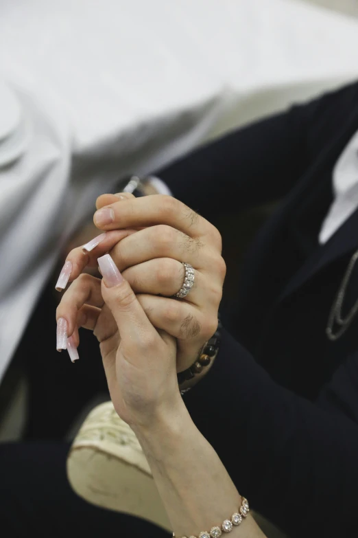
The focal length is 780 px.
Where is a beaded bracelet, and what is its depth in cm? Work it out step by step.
Pixel: (202, 358)
Opposite edges: (181, 391), (221, 325)
Span in pixels = √((221 − 181)² + (391 − 325)²) = 77 px
Real span ≈ 5.9 cm
Depth = focal length × real span ÷ span in pixels = 780 × 5.9 ÷ 77 = 59.8 cm
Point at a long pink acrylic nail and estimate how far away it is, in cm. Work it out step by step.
Pixel: (109, 271)
Opposite edges: (102, 255), (116, 285)
Span in pixels = √((116 − 102)² + (285 − 255)²) = 33 px
Real span ≈ 2.2 cm
Depth = focal length × real span ÷ span in pixels = 780 × 2.2 ÷ 33 = 52.0 cm
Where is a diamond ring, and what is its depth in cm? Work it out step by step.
Pixel: (186, 282)
Opposite edges: (181, 298), (191, 265)
Span in pixels = √((191 − 181)² + (298 − 265)²) = 34 px
Real span ≈ 2.4 cm
Depth = focal length × real span ÷ span in pixels = 780 × 2.4 ÷ 34 = 55.1 cm
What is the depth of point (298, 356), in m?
0.773
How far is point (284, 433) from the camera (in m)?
0.643
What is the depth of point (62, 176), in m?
0.767
